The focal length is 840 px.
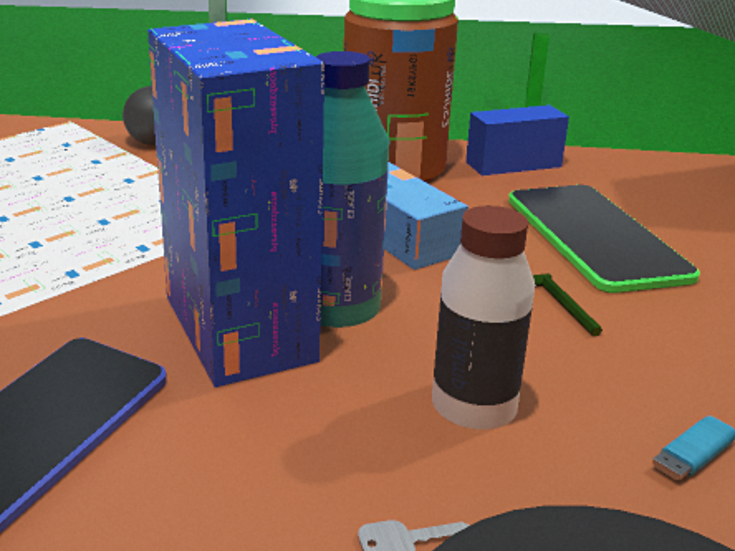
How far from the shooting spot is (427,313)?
0.531 metres

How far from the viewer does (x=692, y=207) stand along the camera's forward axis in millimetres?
683

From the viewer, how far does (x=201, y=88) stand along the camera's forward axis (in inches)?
14.62

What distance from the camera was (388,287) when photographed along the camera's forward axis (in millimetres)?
557

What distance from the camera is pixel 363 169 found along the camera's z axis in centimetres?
46.5

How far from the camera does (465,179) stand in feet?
2.347

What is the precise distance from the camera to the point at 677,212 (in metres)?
0.674

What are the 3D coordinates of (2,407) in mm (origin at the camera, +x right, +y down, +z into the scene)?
(-185, 68, 418)

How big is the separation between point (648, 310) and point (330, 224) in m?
0.211

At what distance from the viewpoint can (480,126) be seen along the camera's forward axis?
711 mm

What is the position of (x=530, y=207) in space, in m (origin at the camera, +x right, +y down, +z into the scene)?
(0.122, -0.052, 0.652)

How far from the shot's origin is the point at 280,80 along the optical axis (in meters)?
0.388

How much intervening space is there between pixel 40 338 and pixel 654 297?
0.382 meters

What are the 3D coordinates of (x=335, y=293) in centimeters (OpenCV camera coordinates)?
(-1.9, 1.0, 50.1)
